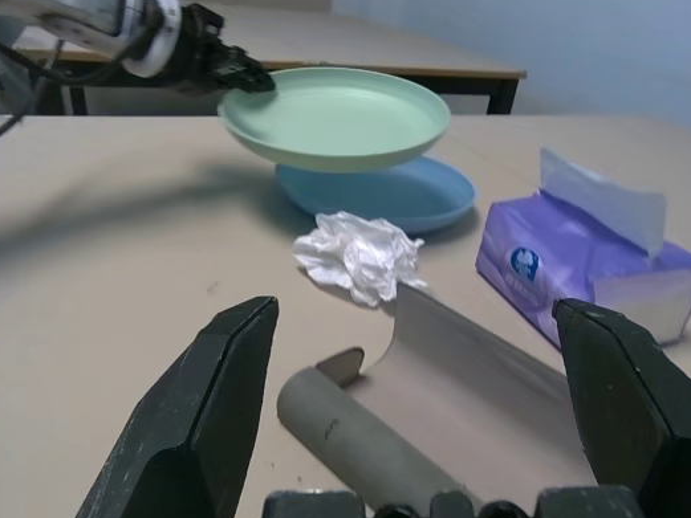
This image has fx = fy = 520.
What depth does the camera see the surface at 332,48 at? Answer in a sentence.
I'd say 142.4 cm.

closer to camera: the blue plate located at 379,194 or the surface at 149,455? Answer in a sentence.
The surface at 149,455 is closest.

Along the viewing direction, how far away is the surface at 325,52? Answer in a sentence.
I'd say 136.4 cm.

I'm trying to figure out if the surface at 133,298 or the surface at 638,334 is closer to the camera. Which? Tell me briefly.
the surface at 638,334

